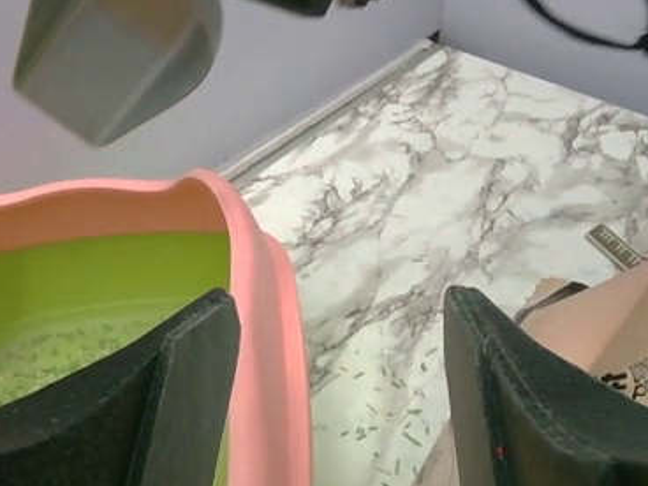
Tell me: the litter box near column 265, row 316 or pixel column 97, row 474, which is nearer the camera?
Pixel column 97, row 474.
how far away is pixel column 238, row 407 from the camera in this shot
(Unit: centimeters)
36 centimeters.
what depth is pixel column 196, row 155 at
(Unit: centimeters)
The camera is 70 centimeters from pixel column 196, row 155.
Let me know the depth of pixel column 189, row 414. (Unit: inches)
Looks like 4 inches.
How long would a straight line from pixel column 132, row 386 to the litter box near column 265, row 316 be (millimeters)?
That's roughly 326 millimeters.
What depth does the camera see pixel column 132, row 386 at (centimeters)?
I'd estimate 9 centimeters.
